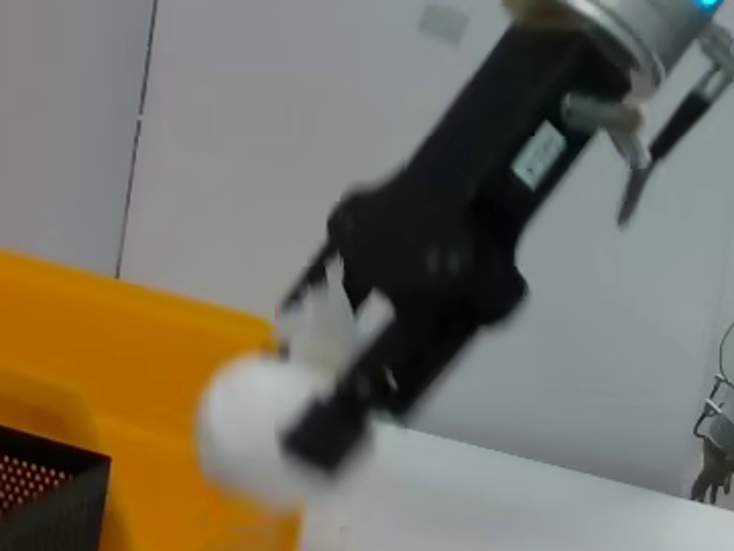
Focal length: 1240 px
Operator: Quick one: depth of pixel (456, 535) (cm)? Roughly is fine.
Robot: 64 centimeters
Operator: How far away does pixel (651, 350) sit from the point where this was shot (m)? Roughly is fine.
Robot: 0.79 meters
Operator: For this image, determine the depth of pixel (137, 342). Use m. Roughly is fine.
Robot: 0.54 meters
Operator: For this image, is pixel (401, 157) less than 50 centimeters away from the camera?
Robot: no
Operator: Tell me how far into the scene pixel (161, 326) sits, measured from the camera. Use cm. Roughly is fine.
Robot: 53 centimeters
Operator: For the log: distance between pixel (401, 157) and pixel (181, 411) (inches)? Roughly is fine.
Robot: 13 inches
